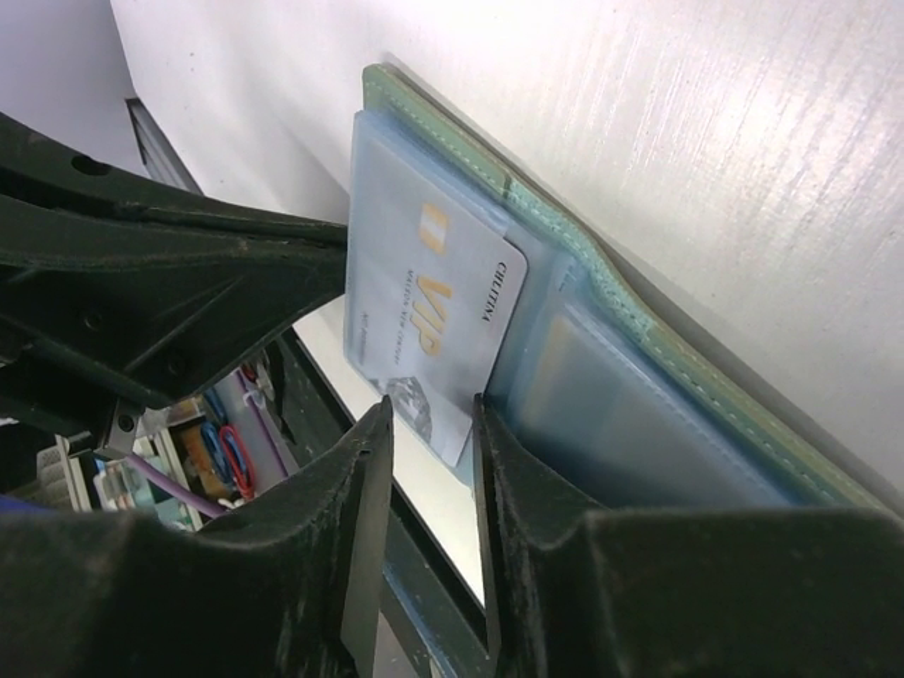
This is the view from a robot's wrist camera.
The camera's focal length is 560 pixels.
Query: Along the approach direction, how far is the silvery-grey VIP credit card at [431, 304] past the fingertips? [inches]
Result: 0.6 inches.
